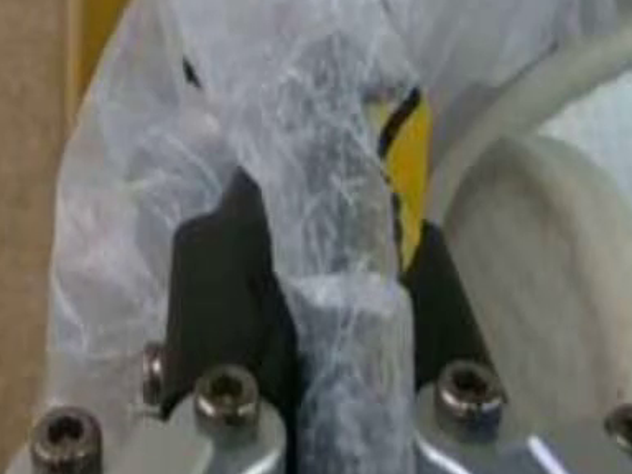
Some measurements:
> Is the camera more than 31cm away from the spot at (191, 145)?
No
